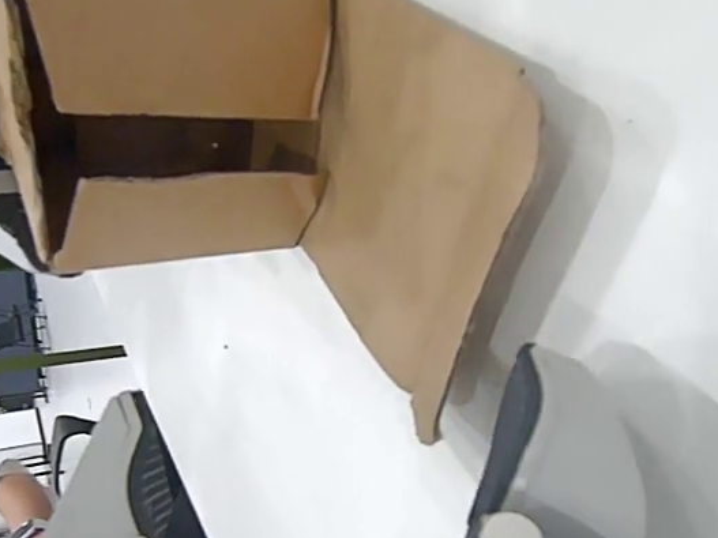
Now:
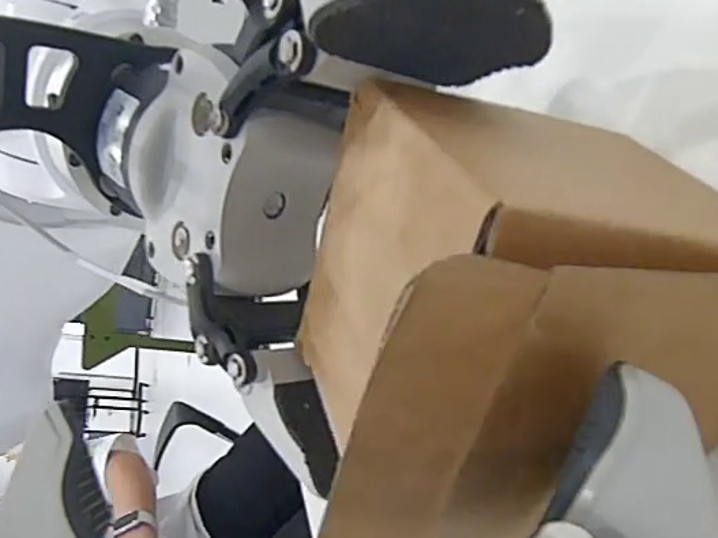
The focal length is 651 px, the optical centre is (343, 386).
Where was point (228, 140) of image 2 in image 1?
out of view
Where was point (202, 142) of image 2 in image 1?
out of view
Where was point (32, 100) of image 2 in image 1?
out of view
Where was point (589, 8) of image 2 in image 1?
out of view
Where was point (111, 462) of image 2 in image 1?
out of view
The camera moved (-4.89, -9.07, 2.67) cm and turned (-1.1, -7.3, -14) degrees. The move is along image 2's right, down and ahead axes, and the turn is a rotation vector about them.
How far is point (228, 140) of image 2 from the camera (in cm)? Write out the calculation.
Same point in image 1: out of view, so can't triangulate
Depth ≈ 17.9 cm
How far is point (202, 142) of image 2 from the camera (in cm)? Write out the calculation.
Same point in image 1: out of view, so can't triangulate
Depth ≈ 18.9 cm
